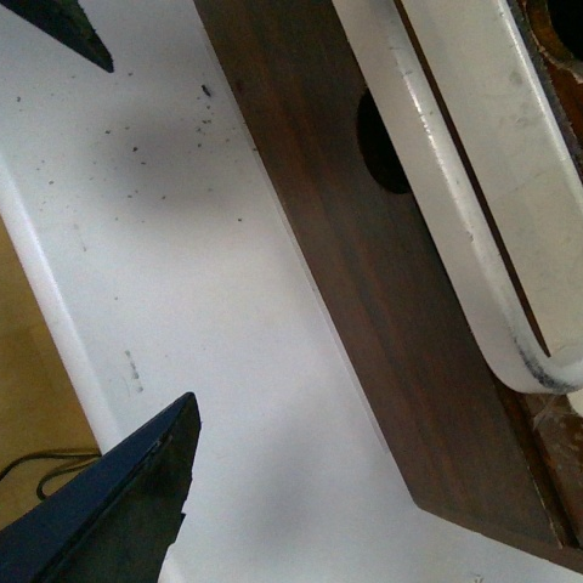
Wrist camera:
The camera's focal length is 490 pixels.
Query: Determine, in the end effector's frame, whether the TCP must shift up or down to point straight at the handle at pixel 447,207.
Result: Up.
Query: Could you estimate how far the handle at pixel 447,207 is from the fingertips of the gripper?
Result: 4.9 cm.
